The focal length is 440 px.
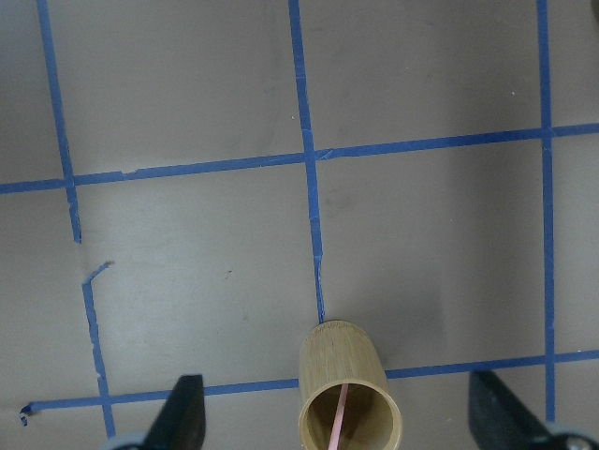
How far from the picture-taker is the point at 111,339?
0.463m

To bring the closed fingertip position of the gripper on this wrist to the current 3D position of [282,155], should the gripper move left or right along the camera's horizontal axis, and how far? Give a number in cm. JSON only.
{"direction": "left", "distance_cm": 3.1}

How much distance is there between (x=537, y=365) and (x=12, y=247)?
567 millimetres

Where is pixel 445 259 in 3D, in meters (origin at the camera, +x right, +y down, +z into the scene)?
(0.148, 0.035, 0.449)

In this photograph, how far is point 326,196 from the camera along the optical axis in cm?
44.1

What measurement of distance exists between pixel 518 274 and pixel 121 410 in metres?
0.449

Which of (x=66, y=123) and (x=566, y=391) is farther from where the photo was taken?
(x=566, y=391)

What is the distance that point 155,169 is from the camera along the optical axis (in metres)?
0.438

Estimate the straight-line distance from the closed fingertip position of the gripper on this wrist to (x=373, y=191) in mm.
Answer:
301

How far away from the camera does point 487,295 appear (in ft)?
1.492

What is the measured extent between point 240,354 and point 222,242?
0.403ft

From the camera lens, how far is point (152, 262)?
45.2 centimetres

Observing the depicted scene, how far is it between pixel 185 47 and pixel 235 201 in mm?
155

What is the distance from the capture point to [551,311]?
0.457 meters

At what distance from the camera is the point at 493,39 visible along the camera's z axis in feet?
1.373

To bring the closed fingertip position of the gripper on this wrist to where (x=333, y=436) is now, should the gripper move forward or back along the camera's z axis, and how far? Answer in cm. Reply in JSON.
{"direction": "forward", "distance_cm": 19.7}

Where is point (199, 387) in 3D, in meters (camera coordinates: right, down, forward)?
(-0.032, 0.052, 0.139)

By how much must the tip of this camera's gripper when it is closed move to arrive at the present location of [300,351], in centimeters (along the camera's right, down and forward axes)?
(-1.2, 7.4, 29.5)

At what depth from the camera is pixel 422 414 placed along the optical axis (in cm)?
47.4

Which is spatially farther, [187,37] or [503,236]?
[503,236]

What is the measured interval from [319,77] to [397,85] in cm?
7.6

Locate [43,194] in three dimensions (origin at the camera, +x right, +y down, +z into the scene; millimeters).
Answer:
(-263, -31, 442)

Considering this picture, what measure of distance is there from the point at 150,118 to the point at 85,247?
0.488 ft

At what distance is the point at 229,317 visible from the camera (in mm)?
459

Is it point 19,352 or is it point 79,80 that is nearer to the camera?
point 79,80
